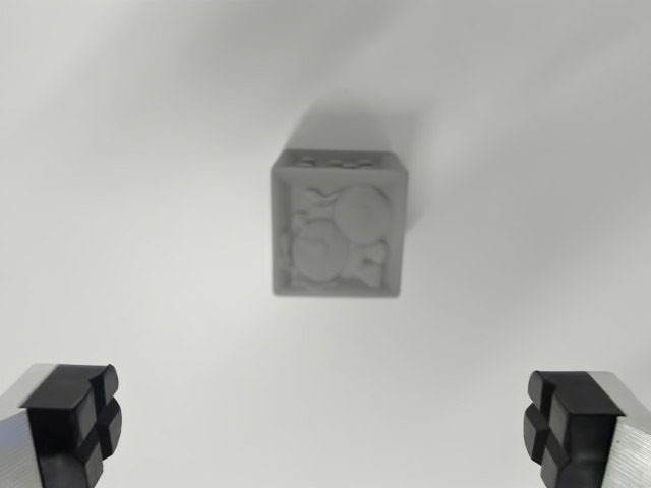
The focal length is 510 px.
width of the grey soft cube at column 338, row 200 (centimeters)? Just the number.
5.3
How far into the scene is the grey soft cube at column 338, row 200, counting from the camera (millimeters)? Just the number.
206
